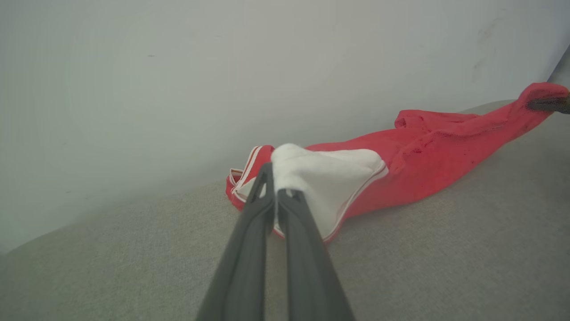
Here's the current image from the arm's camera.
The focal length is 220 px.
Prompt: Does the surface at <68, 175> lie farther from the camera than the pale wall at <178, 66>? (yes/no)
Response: Yes

